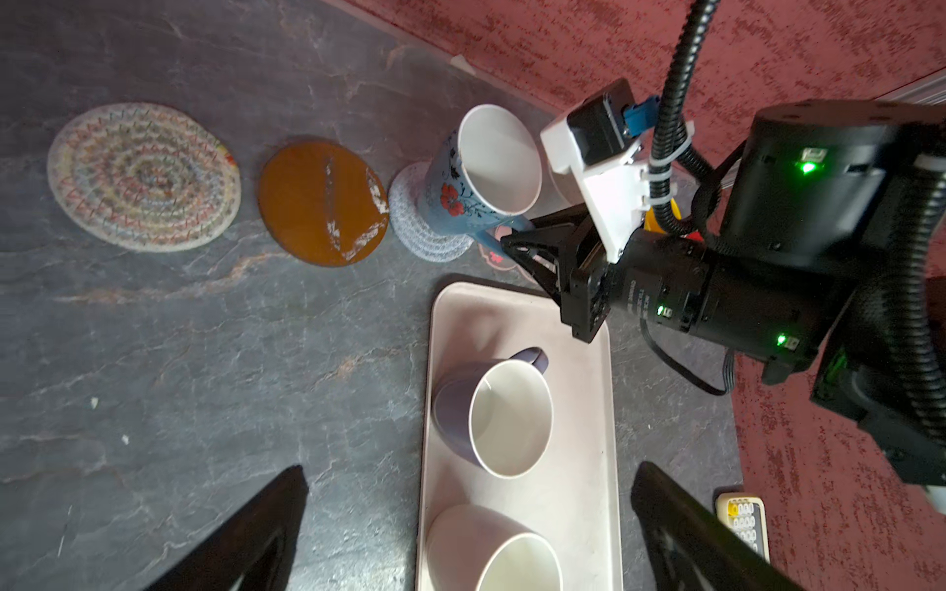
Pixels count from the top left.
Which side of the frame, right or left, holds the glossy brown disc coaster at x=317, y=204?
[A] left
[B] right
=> A
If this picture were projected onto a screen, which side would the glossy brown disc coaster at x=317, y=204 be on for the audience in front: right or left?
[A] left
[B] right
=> A
